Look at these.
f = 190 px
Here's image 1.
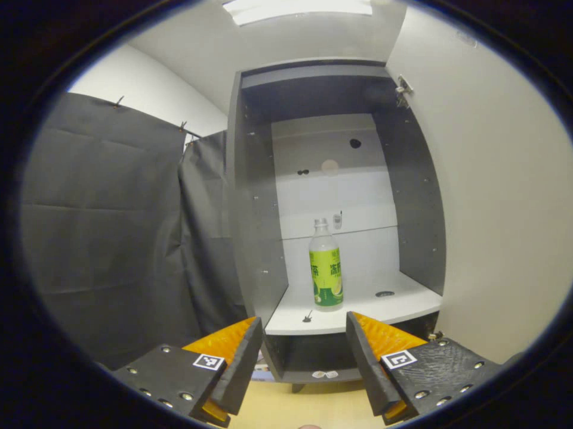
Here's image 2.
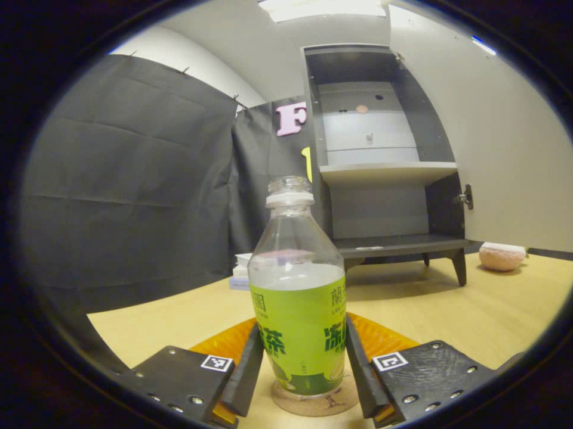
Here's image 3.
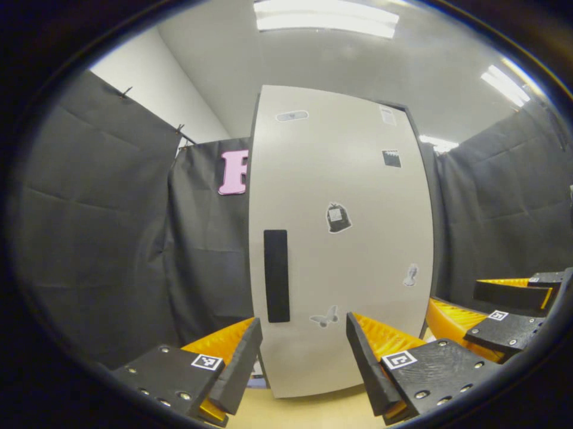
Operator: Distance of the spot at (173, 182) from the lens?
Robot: Somewhere near 1044 mm.
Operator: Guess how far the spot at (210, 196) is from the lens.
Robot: It's about 1051 mm away.
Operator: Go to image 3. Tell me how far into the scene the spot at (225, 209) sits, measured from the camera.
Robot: That's 1024 mm.
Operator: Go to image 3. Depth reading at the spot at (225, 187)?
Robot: The camera is 1076 mm from the spot at (225, 187).
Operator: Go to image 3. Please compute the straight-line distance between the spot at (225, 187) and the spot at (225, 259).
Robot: 470 mm
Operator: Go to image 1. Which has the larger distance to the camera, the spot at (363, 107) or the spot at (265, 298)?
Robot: The spot at (363, 107), by depth.
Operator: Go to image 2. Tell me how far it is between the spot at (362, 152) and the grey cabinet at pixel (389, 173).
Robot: 309 mm or so.
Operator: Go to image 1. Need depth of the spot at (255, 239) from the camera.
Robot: Depth: 373 mm.
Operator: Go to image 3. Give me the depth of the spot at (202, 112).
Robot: Somewhere near 1950 mm.
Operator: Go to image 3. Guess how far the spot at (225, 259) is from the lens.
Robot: Depth: 922 mm.
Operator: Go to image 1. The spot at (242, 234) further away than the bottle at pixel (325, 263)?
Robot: no
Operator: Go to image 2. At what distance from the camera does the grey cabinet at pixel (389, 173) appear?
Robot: It's 406 mm away.
